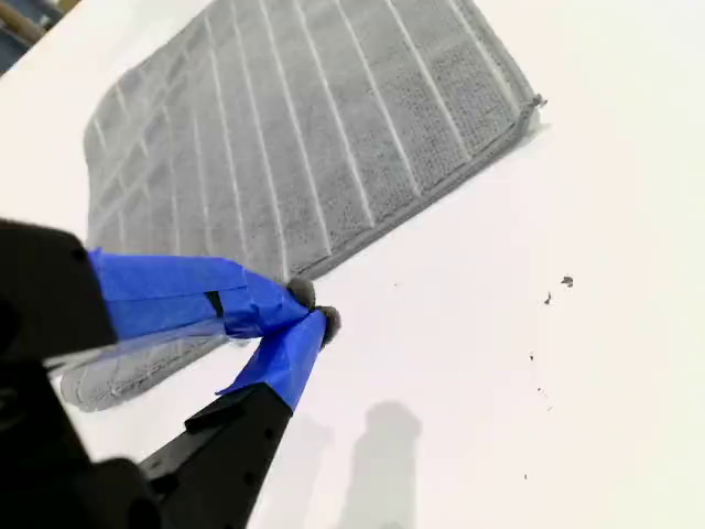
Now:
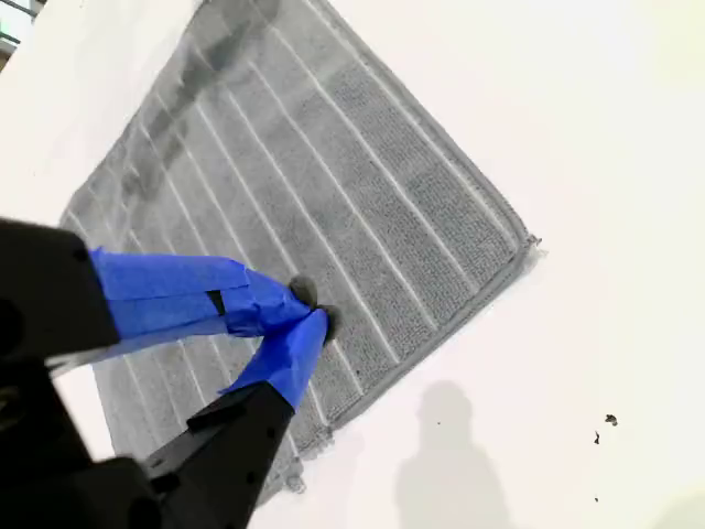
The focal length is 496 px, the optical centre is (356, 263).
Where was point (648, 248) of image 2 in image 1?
[656, 120]
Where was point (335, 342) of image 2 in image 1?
[318, 206]
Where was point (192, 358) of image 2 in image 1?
[184, 217]
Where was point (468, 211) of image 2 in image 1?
[484, 84]
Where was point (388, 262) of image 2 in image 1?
[391, 133]
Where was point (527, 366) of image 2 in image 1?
[499, 231]
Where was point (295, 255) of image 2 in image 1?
[307, 126]
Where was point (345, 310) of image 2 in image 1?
[338, 176]
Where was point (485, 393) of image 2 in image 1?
[450, 257]
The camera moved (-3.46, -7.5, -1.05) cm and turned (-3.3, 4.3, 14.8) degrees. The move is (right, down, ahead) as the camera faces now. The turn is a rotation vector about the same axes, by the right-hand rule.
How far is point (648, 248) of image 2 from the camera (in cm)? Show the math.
In image 1: (656, 120)
Lens distortion: small
Corrected for the turn = (656, 120) rotated by (3.3, -4.3, -14.8) degrees = (565, 28)
Disparity in y = 28 - 248 = -220 px
Pixels from centre = 28 - 263 = -235 px
Depth = (focal length * move down - pixels from centre * move ahead) / disparity = (496 * (-7.5) - (-235) * (-1.05)) / (-220) = (-3720 - 246.75) / (-220) = -3966.75 / (-220) = 18.0 cm
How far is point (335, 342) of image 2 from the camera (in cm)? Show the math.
In image 1: (318, 206)
Lens distortion: small
Corrected for the turn = (318, 206) rotated by (3.3, -4.3, -14.8) degrees = (263, 193)
Disparity in y = 193 - 342 = -149 px
Pixels from centre = 193 - 263 = -70 px
Depth = (focal length * move down - pixels from centre * move ahead) / disparity = (496 * (-7.5) - (-70) * (-1.05)) / (-149) = (-3720 - 73.5) / (-149) = -3793.5 / (-149) = 25.5 cm
